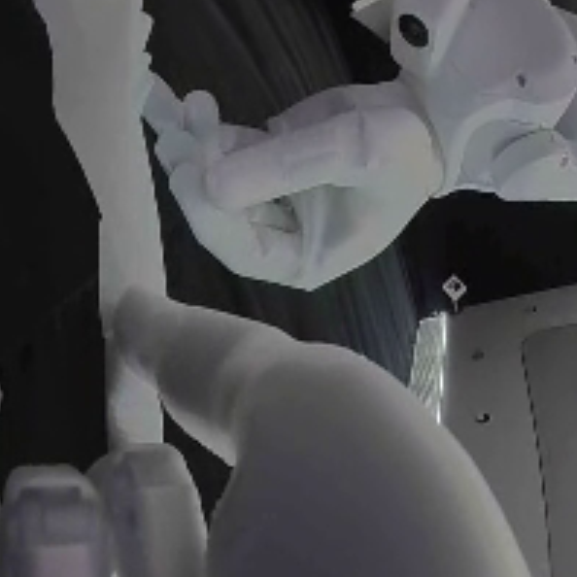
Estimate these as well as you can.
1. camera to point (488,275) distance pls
Estimated at 2655 mm.
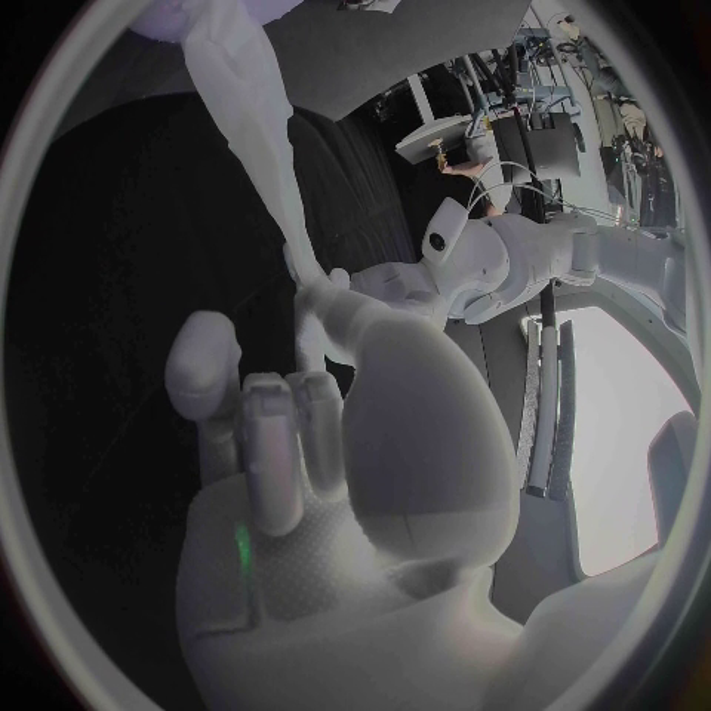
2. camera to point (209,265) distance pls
Estimated at 464 mm.
